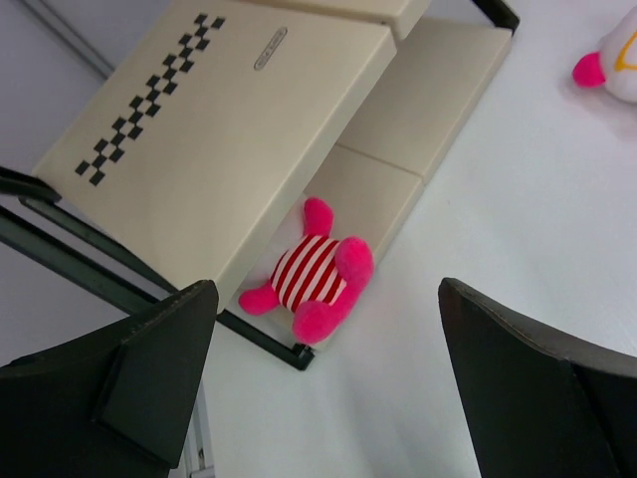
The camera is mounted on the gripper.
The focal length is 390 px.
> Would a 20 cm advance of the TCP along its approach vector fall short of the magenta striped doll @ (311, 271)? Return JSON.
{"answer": false}
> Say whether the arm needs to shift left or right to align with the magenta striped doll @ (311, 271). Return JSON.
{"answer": "left"}
